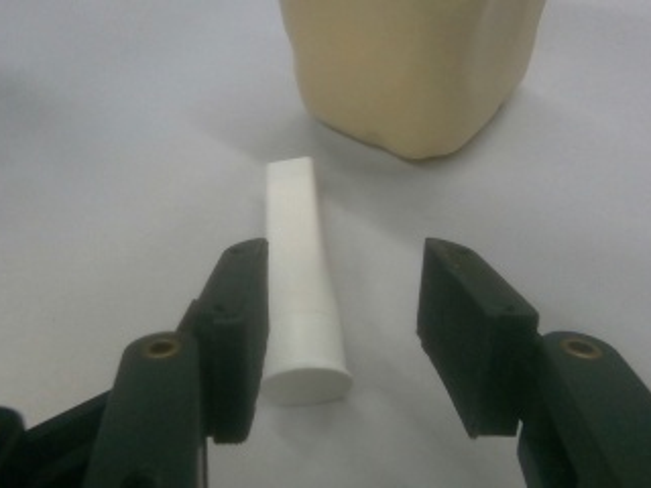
Tell me if the cup at [409, 70] is beyond 30 cm from the camera. True or false? False
Which one is deeper in the image, the point at [17, 234] or the tube at [302, 295]? The point at [17, 234]
Compute the depth of the point at [633, 222] in camera coordinates. A rough figure will do. 16 cm
Which is closer to the camera if you compare the point at [232, 80] and the point at [383, 379]? The point at [383, 379]
